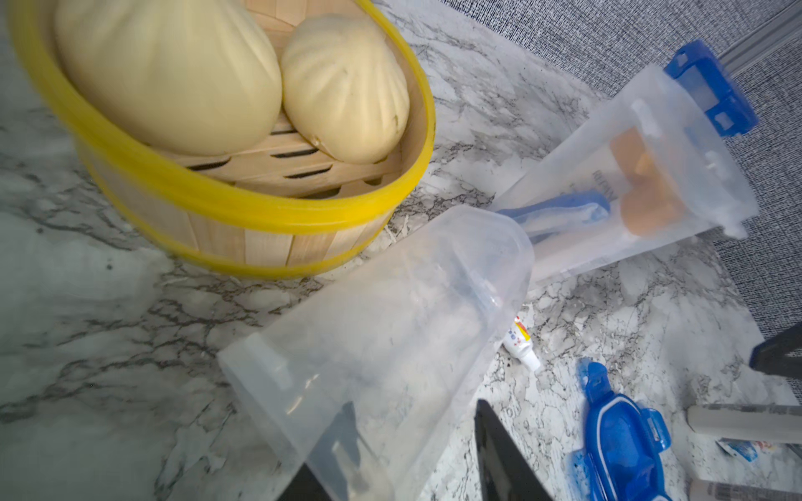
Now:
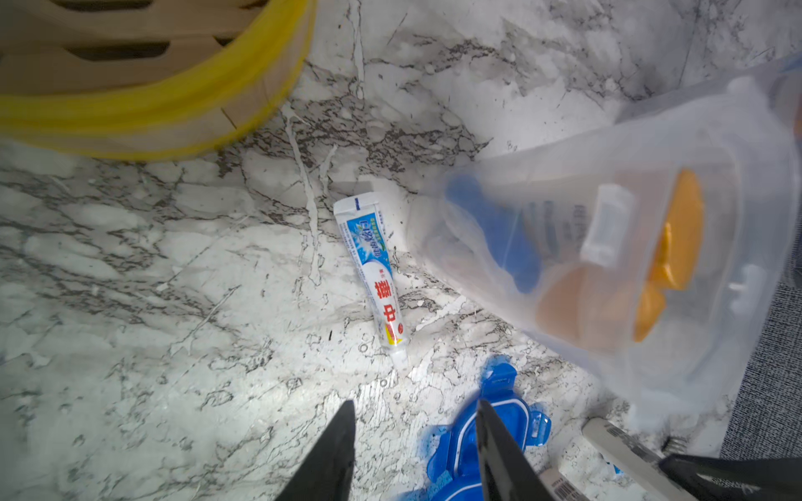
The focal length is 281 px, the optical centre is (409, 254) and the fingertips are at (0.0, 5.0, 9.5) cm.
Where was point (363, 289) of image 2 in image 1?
[462, 320]
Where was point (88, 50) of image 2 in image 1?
[301, 197]
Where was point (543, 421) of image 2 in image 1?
[655, 416]
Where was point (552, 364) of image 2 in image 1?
[624, 358]
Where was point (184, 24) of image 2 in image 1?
[348, 176]
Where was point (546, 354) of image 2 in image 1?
[615, 348]
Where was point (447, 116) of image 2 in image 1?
[464, 185]
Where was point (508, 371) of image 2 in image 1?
[599, 370]
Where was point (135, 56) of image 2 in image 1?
[325, 197]
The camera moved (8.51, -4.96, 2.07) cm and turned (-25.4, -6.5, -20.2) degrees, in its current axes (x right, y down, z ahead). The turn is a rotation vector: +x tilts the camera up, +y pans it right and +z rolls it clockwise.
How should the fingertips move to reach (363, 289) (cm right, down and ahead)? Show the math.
Same point in image 1: (462, 320)
Lens distortion: small
Corrected for the turn = (462, 320) rotated by (25.4, 6.5, 20.2) degrees = (490, 216)
Shift in x = 490 - 363 = 127 px
Pixels from centre = 490 - 409 = 81 px
Depth = (focal length * move right - pixels from centre * move ahead) / shift = (281 * 8.51 - 81 * 2.07) / 127 = (2391.31 - 167.67) / 127 = 2223.64 / 127 = 17.5 cm
Right of the camera ~ -2.9 cm
Down from the camera ~ 2.0 cm
From the fingertips = (right, down, depth) - fingertips = (-2.9, 2.0, 17.5) - (0.0, 5.0, 9.5) = (-2.9, -3.0, 8.0) cm
Would the fingertips close on that exact spot? no
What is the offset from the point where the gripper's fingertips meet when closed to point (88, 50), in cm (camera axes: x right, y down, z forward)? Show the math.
Same point in image 1: (301, 197)
Lens distortion: small
Corrected for the turn = (301, 197) rotated by (25.4, 6.5, 20.2) degrees = (370, 12)
Shift in x = 370 - 88 = 282 px
Pixels from centre = 370 - 409 = -39 px
Depth = (focal length * move right - pixels from centre * move ahead) / shift = (281 * 8.51 - (-39) * 2.07) / 282 = (2391.31 - (-80.73)) / 282 = 2472.04 / 282 = 8.8 cm
Right of the camera ~ -10.0 cm
Down from the camera ~ -6.0 cm
From the fingertips = (right, down, depth) - fingertips = (-10.0, -6.0, 8.8) - (0.0, 5.0, 9.5) = (-10.0, -11.0, -0.7) cm
Would the fingertips close on that exact spot? no
